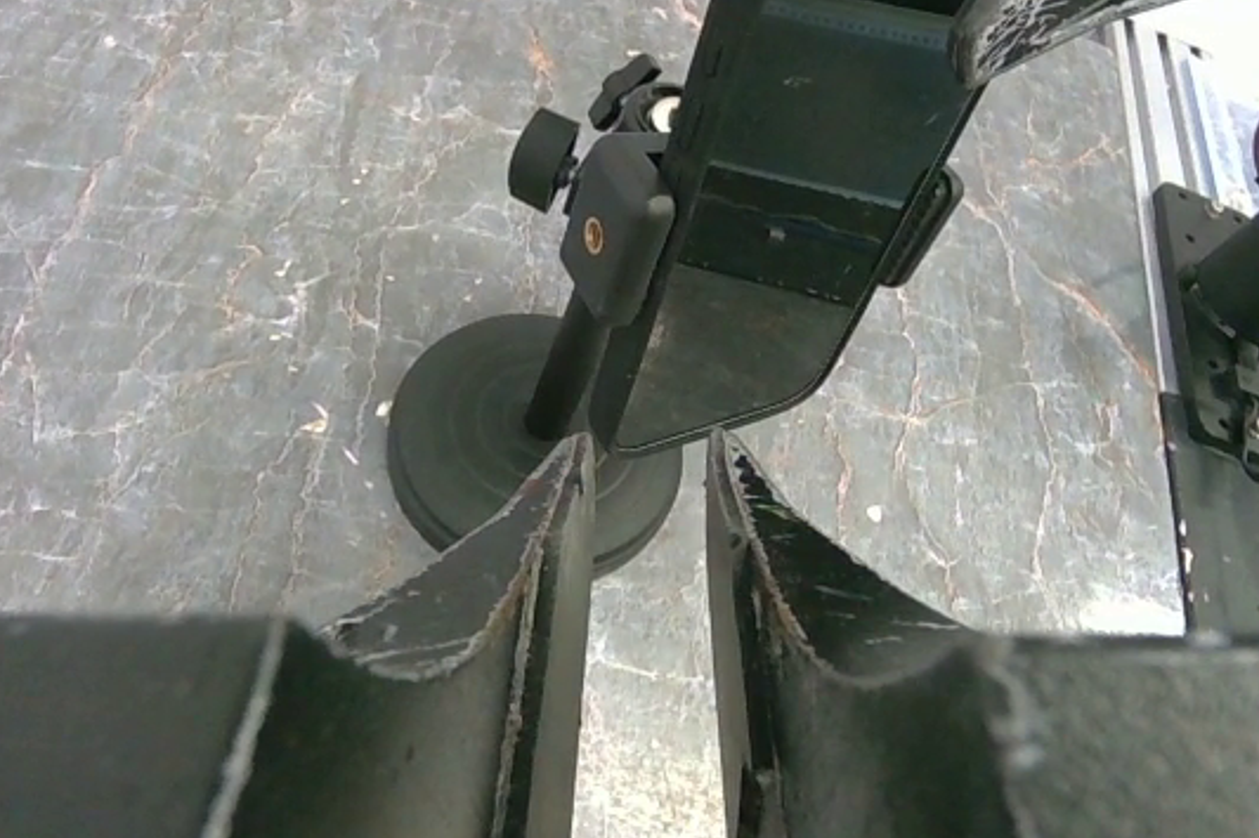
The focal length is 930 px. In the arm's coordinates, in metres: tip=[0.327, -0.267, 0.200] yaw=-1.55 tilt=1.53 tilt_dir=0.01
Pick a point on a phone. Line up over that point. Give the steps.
Phone: at (823, 112)
Where the gripper would land: (521, 747)
Offset right in the picture ≈ 0.028 m
Offset up in the picture ≈ 0.065 m
Picture right, in the arm's axes = (cos(yaw), sin(yaw)) = (cos(-1.55), sin(-1.55)) = (0.021, -1.000)
Picture up, in the arm's axes = (-sin(yaw), cos(yaw)) = (1.000, 0.021)
Move = offset right · picture right + offset up · picture up = 0.028 · (0.021, -1.000) + 0.065 · (1.000, 0.021) = (0.066, -0.027) m
Target = tip + move = (0.327, -0.267) + (0.066, -0.027) = (0.393, -0.294) m
Length of the move = √(0.066² + (-0.027)²) = 0.071 m
Lined up already (within 0.02 m)? 0.071 ≥ 0.02, so no
